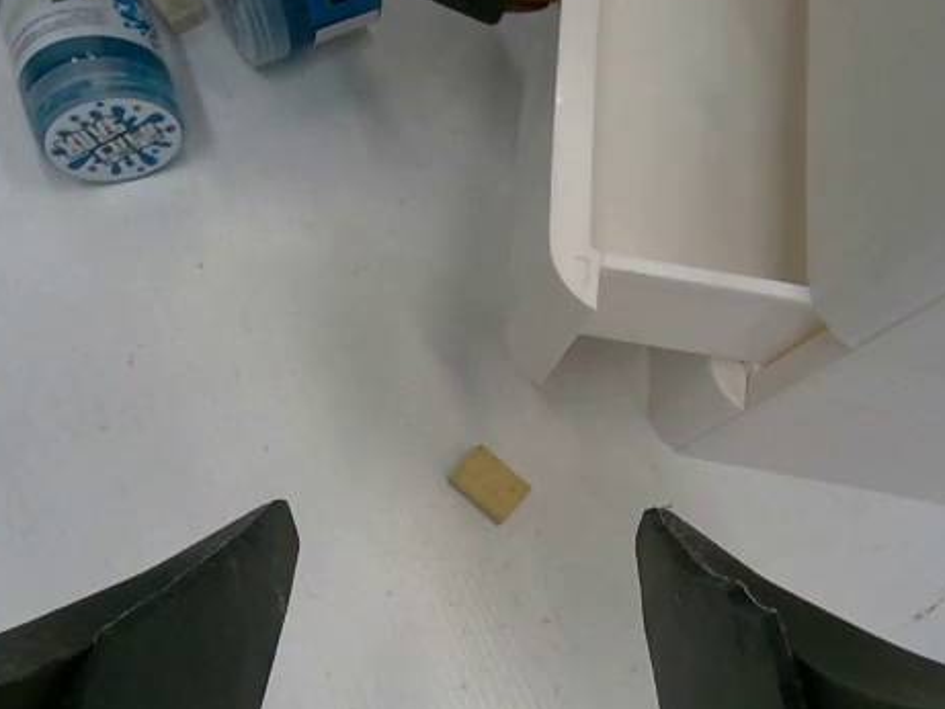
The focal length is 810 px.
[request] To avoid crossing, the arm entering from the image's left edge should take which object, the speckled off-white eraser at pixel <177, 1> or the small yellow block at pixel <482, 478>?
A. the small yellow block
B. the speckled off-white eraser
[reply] B.
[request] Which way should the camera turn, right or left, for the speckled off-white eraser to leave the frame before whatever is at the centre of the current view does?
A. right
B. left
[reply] A.
